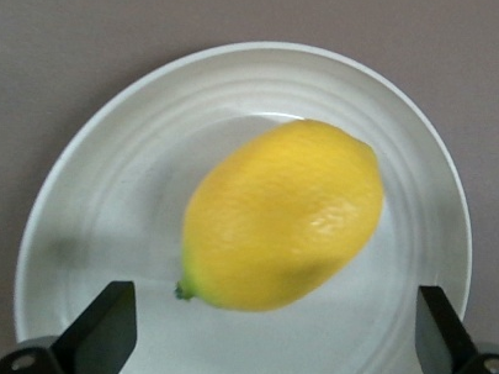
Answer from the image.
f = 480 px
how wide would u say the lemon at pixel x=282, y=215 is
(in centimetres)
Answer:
6.7 centimetres
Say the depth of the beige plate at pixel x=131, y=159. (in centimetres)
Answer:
18.9 centimetres
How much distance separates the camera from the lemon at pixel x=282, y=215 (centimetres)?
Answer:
15.7 centimetres
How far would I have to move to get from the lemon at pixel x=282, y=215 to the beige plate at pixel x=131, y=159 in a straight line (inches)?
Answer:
2.8 inches
